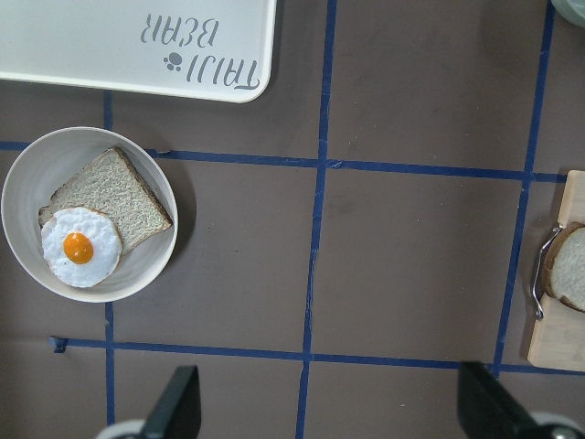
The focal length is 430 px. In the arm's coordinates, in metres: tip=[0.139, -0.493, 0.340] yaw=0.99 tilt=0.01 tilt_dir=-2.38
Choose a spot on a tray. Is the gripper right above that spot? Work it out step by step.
Tray: pixel (204, 49)
Going straight down, the gripper lands at: (307, 236)
Offset right in the image: about -0.110 m
Offset up in the image: about 0.211 m
Image right, in the arm's axes = (cos(yaw), sin(yaw)) = (cos(0.99), sin(0.99)) = (0.549, 0.836)
Image up, in the arm's axes = (-sin(yaw), cos(yaw)) = (-0.836, 0.549)
Move = offset right * image right + offset up * image up = -0.110 * (0.549, 0.836) + 0.211 * (-0.836, 0.549) = (-0.237, 0.024) m
Goal = tip + move = (0.139, -0.493) + (-0.237, 0.024) = (-0.098, -0.469) m
Distance to move = sqrt((-0.237)^2 + 0.024^2) = 0.238 m
Lined up (within 0.02 m)? 0.238 >= 0.02, so no
